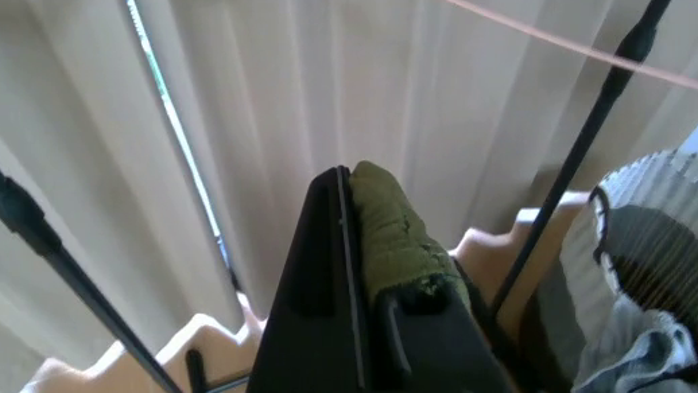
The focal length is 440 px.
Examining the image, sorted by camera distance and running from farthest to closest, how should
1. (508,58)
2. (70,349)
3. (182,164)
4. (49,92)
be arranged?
(70,349) > (508,58) > (182,164) > (49,92)

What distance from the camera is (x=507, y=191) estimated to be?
45.00 inches

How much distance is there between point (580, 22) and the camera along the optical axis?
2.601ft

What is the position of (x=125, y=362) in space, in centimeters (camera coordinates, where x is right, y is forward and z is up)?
(-56.9, 107.5, -42.4)

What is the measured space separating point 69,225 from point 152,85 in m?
0.299

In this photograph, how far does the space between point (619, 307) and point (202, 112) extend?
0.683m

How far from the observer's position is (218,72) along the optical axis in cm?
61.7

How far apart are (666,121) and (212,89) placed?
119.4cm

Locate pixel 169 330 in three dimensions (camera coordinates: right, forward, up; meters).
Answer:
(-0.449, 1.061, -0.333)

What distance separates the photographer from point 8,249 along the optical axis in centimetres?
68.9

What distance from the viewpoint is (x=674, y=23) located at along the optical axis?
918 millimetres

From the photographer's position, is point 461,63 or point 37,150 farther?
point 461,63

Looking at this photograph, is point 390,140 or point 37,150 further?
point 390,140

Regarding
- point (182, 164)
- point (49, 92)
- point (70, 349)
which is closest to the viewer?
point (49, 92)

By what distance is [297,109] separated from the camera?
0.690 metres

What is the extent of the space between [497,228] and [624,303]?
0.580 m

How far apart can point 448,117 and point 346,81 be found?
0.783 feet

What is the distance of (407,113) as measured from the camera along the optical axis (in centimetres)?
77.6

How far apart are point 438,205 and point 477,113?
27.5 cm

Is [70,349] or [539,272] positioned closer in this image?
[70,349]

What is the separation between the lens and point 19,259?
71.4 cm

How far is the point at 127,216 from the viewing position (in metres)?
0.769

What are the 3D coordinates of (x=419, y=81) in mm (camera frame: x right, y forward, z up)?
(113, 733, 189)
